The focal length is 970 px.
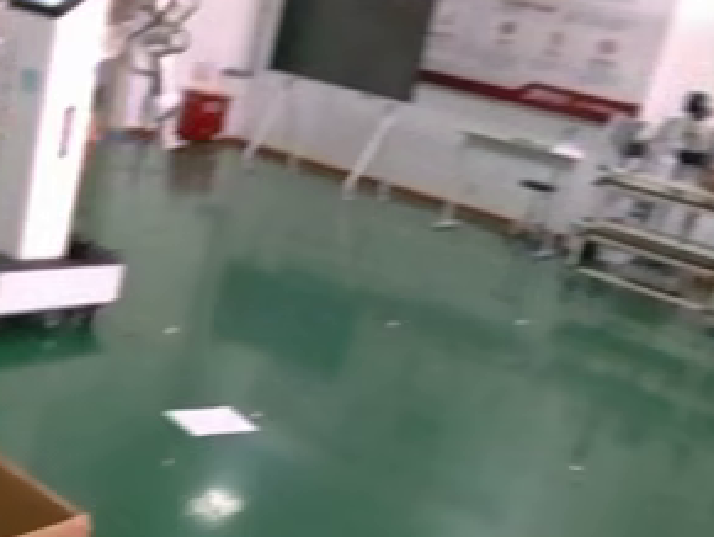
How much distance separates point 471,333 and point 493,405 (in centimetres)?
95.9

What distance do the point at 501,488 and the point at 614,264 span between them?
3821 millimetres

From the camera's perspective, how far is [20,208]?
3.083 meters

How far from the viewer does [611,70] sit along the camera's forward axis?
22.293ft

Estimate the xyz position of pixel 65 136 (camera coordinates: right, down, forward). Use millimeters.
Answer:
(-963, -435, 3145)

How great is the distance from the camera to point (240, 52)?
26.281 feet

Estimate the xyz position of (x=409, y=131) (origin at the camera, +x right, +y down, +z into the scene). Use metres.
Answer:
(0.383, -1.020, 7.464)

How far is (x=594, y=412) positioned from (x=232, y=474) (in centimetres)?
188.2

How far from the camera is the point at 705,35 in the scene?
6560 mm

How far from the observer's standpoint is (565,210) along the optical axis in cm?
692.0

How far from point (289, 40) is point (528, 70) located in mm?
1788

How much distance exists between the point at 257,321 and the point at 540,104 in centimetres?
373.8

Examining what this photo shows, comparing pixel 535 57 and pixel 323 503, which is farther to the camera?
pixel 535 57

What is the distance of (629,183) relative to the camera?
6149mm

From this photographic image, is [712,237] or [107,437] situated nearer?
[107,437]

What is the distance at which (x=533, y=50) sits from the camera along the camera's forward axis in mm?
7025

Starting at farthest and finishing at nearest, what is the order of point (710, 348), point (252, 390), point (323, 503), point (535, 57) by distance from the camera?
point (535, 57), point (710, 348), point (252, 390), point (323, 503)

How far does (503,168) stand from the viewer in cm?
716.1

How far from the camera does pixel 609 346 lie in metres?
5.055

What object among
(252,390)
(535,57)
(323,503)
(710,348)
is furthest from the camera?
(535,57)

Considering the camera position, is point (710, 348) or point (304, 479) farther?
point (710, 348)

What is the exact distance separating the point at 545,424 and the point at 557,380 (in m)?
0.646

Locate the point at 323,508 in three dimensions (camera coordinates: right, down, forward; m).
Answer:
(-0.089, 0.633, 2.512)
